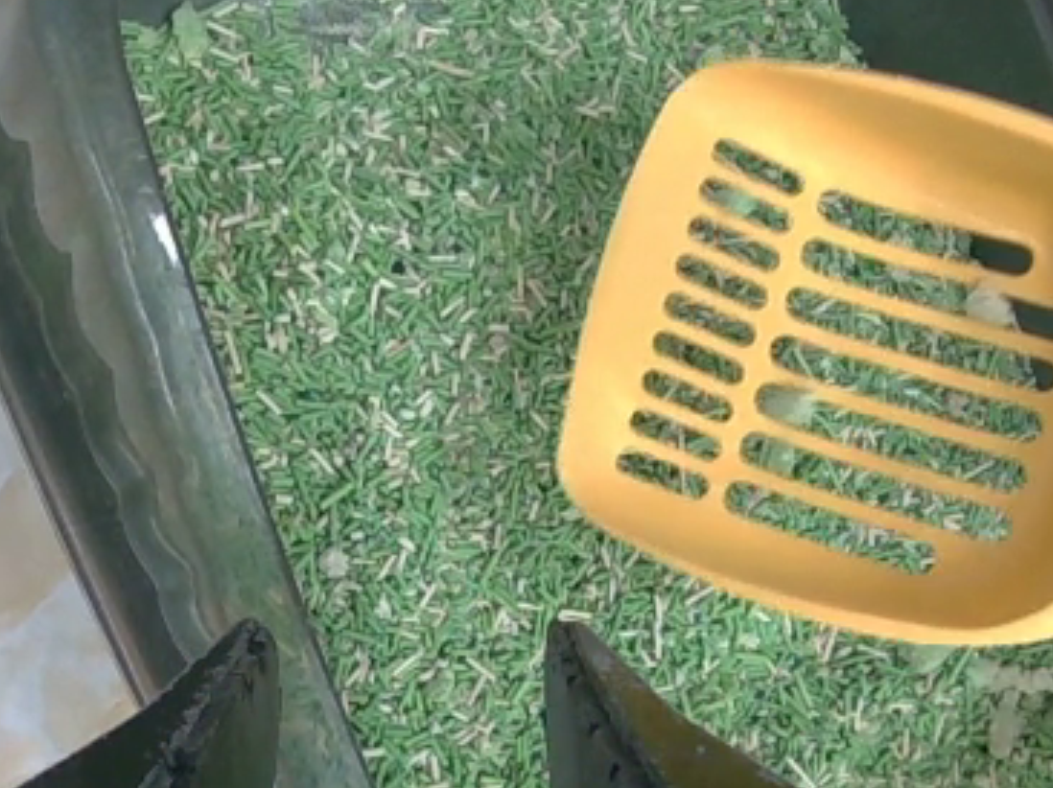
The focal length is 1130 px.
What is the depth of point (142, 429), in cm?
18.7
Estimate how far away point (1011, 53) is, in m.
0.265
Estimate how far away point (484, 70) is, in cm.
26.8
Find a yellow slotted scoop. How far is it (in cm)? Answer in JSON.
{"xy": [899, 326], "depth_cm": 22.3}
